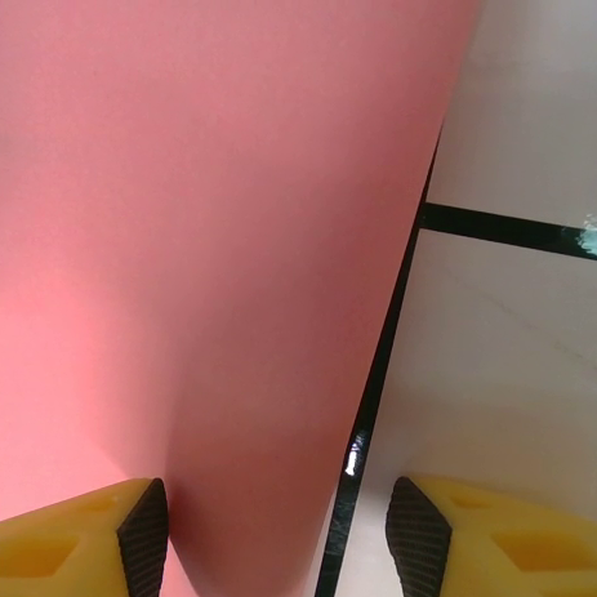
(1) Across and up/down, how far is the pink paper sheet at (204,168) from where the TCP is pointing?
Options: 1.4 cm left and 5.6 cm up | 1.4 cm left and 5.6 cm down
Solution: 1.4 cm left and 5.6 cm up
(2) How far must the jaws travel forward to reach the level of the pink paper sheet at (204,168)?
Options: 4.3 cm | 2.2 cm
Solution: 2.2 cm
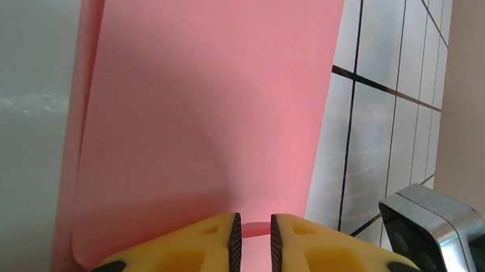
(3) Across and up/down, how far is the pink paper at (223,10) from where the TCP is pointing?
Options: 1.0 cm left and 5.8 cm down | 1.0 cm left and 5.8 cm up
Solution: 1.0 cm left and 5.8 cm up
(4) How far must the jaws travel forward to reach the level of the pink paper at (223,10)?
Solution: 2.9 cm
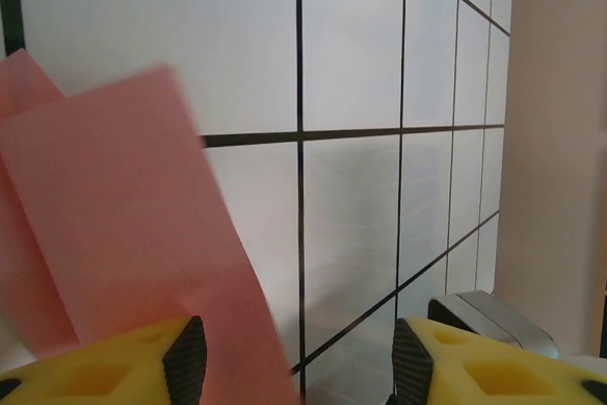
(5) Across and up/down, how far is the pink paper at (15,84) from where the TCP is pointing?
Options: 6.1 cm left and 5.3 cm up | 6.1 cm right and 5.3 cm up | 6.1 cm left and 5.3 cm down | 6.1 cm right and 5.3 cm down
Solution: 6.1 cm left and 5.3 cm up
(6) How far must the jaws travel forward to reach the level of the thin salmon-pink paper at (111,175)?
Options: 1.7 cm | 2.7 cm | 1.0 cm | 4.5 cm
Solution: 2.7 cm
